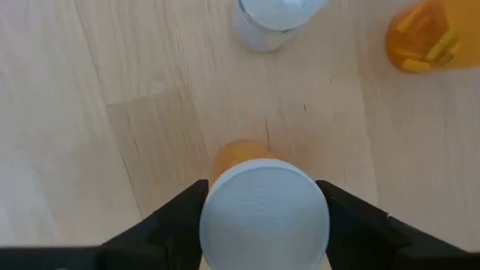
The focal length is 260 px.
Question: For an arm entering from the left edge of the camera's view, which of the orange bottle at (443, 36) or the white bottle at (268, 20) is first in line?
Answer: The white bottle.

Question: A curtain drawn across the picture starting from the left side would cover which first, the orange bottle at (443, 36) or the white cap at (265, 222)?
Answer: The white cap.

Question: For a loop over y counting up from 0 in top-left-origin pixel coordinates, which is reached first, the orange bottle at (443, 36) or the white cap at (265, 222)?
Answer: The orange bottle.

